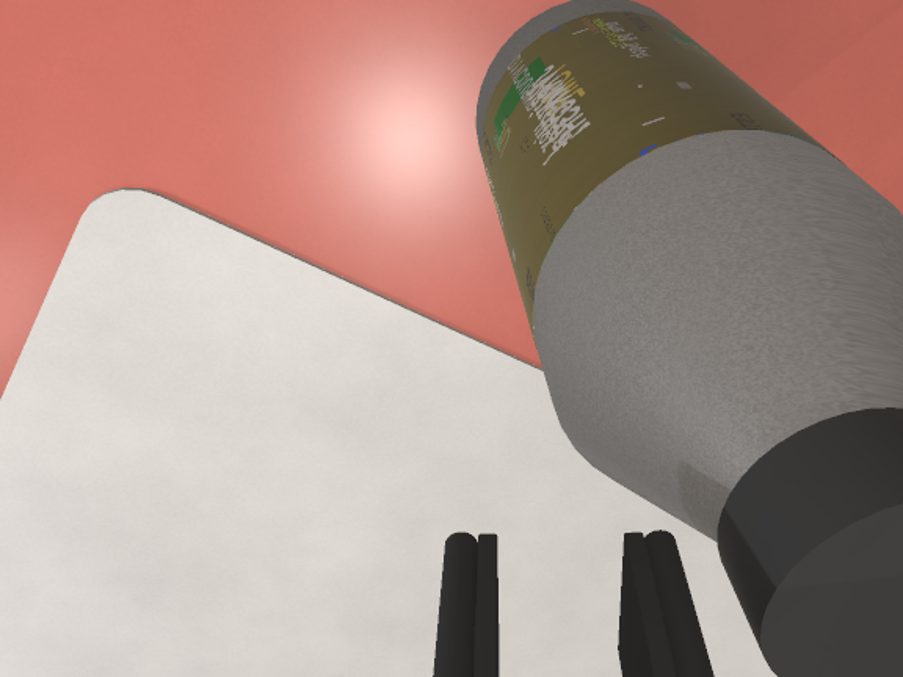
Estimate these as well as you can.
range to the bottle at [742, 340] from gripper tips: 35 millimetres
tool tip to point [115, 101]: 158 millimetres
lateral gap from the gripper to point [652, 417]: right: 12 millimetres
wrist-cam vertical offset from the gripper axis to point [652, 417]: up: 12 millimetres
